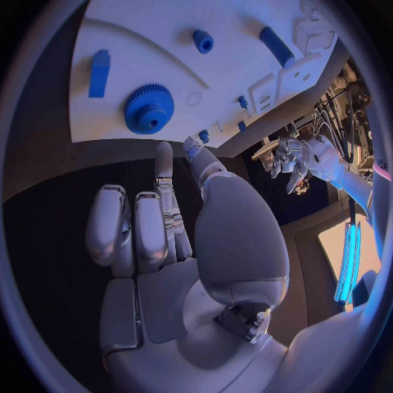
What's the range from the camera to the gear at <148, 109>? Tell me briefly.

It's about 97 mm away.

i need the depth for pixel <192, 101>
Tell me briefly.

Estimated at 137 mm.

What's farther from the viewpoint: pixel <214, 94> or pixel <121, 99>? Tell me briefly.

That would be pixel <214, 94>.

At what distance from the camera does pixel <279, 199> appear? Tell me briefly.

Roughly 2384 mm from the viewpoint.

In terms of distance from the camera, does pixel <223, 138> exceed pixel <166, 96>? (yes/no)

yes

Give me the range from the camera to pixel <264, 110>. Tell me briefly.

216 mm or so.

